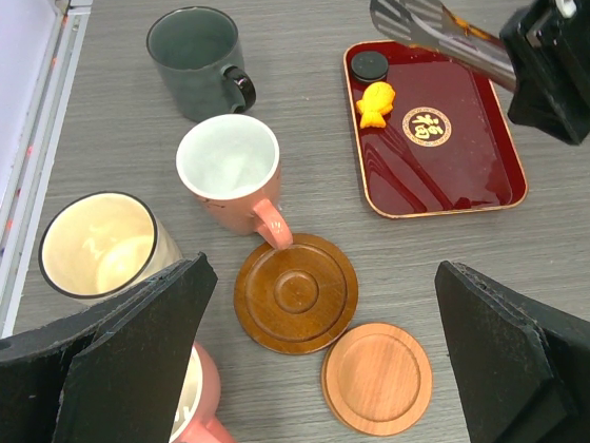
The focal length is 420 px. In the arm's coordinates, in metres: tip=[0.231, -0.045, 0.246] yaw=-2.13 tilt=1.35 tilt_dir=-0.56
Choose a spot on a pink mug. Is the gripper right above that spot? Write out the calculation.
Pink mug: pixel (196, 428)
Where the gripper would land: (323, 362)
Offset right in the image ~ -0.079 m
Offset up in the image ~ -0.051 m
Image right, in the arm's axes = (cos(yaw), sin(yaw)) = (cos(-2.13), sin(-2.13)) = (-0.531, -0.848)
Image up, in the arm's axes = (-sin(yaw), cos(yaw)) = (0.848, -0.531)
Move = offset right * image right + offset up * image up = -0.079 * (-0.531, -0.848) + (-0.051) * (0.848, -0.531) = (-0.001, 0.094) m
New position = tip + move = (0.231, -0.045) + (-0.001, 0.094) = (0.230, 0.049) m
Distance to move = sqrt((-0.001)**2 + 0.094**2) = 0.094 m
Lined up (within 0.02 m)? 0.094 >= 0.02, so no
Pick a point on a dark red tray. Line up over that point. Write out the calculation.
Dark red tray: pixel (463, 170)
Where the gripper would land: (323, 362)
Offset right in the image ~ 0.150 m
Offset up in the image ~ 0.196 m
Image right, in the arm's axes = (cos(yaw), sin(yaw)) = (cos(-2.13), sin(-2.13)) = (-0.531, -0.848)
Image up, in the arm's axes = (-sin(yaw), cos(yaw)) = (0.848, -0.531)
Move = offset right * image right + offset up * image up = 0.150 * (-0.531, -0.848) + 0.196 * (0.848, -0.531) = (0.087, -0.231) m
New position = tip + move = (0.231, -0.045) + (0.087, -0.231) = (0.318, -0.276) m
Distance to move = sqrt(0.087**2 + (-0.231)**2) = 0.247 m
Already lined up (within 0.02 m)? 0.247 >= 0.02, so no
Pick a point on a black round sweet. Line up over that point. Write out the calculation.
Black round sweet: pixel (369, 65)
Where the gripper would land: (323, 362)
Offset right in the image ~ 0.055 m
Offset up in the image ~ 0.333 m
Image right, in the arm's axes = (cos(yaw), sin(yaw)) = (cos(-2.13), sin(-2.13)) = (-0.531, -0.848)
Image up, in the arm's axes = (-sin(yaw), cos(yaw)) = (0.848, -0.531)
Move = offset right * image right + offset up * image up = 0.055 * (-0.531, -0.848) + 0.333 * (0.848, -0.531) = (0.253, -0.223) m
New position = tip + move = (0.231, -0.045) + (0.253, -0.223) = (0.484, -0.268) m
Distance to move = sqrt(0.253**2 + (-0.223)**2) = 0.337 m
Already lined up (within 0.02 m)? 0.337 >= 0.02, so no
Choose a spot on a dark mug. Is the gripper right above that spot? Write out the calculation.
Dark mug: pixel (194, 41)
Where the gripper would land: (323, 362)
Offset right in the image ~ -0.139 m
Offset up in the image ~ 0.322 m
Image right, in the arm's axes = (cos(yaw), sin(yaw)) = (cos(-2.13), sin(-2.13)) = (-0.531, -0.848)
Image up, in the arm's axes = (-sin(yaw), cos(yaw)) = (0.848, -0.531)
Move = offset right * image right + offset up * image up = -0.139 * (-0.531, -0.848) + 0.322 * (0.848, -0.531) = (0.347, -0.053) m
New position = tip + move = (0.231, -0.045) + (0.347, -0.053) = (0.578, -0.098) m
Distance to move = sqrt(0.347**2 + (-0.053)**2) = 0.351 m
Lined up (within 0.02 m)? 0.351 >= 0.02, so no
